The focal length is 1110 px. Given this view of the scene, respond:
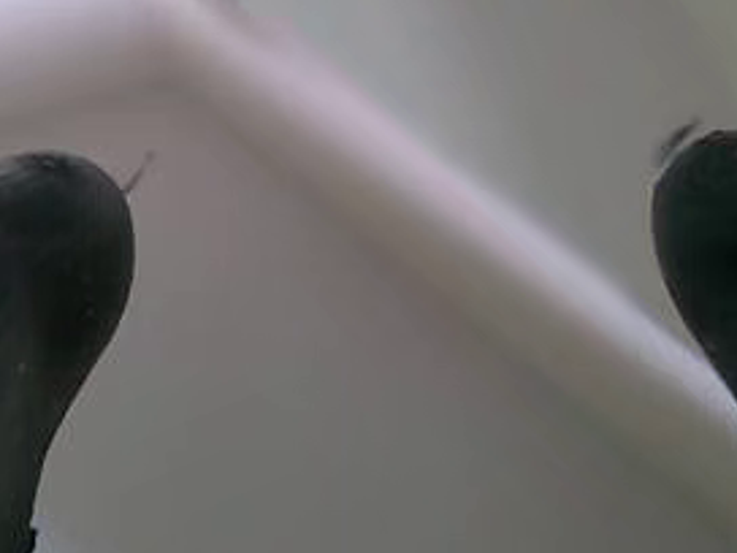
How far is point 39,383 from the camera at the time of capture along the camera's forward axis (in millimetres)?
81

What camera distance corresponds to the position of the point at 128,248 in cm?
10.2

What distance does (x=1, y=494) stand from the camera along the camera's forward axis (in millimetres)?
74

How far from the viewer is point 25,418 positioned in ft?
0.256
